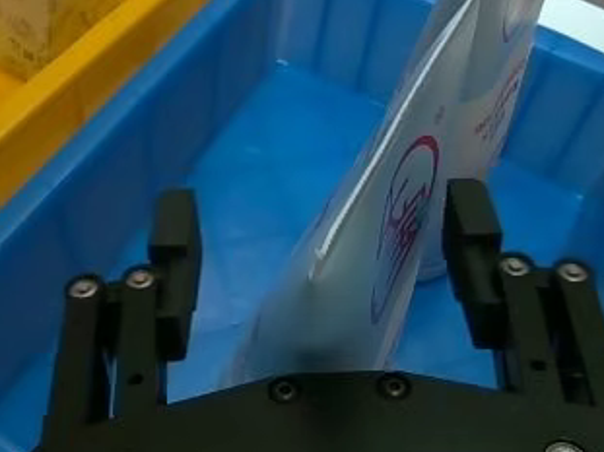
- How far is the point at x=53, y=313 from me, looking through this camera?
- ~25.8 centimeters
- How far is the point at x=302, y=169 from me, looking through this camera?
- ~33.1 centimeters
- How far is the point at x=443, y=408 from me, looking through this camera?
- ~12.0 centimeters
